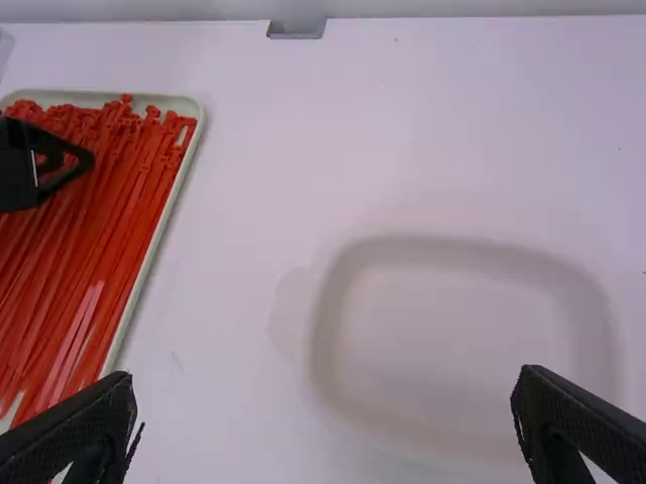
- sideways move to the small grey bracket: 0.020 meters left
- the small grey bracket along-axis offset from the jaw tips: 0.423 meters
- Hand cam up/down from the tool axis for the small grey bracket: up
